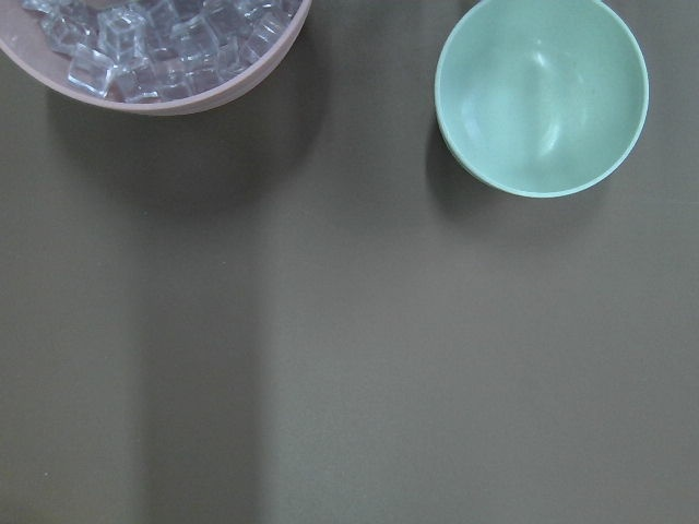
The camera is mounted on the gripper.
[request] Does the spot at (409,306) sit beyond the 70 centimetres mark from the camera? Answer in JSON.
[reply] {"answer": false}
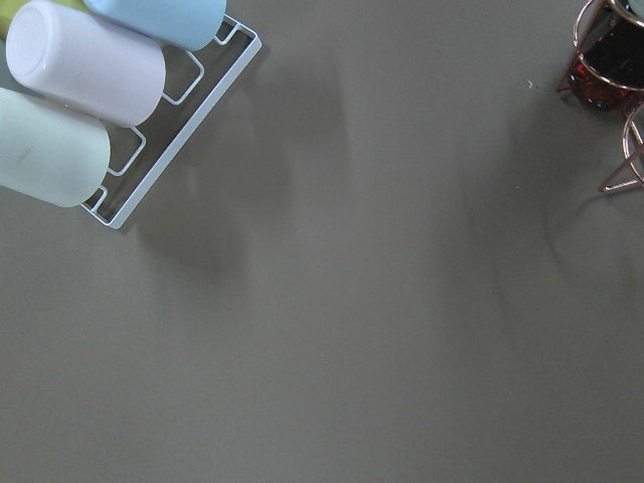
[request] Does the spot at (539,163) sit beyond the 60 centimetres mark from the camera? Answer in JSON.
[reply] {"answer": false}
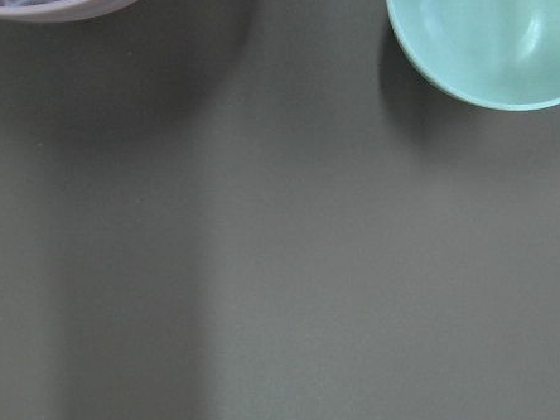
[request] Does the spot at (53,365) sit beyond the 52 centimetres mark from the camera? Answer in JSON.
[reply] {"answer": false}
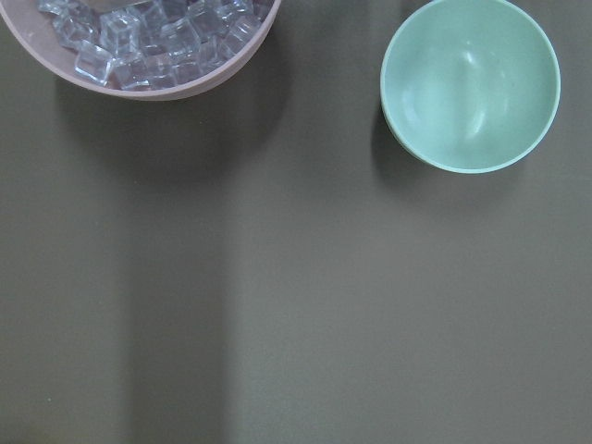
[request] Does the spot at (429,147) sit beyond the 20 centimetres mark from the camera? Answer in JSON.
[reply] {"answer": true}
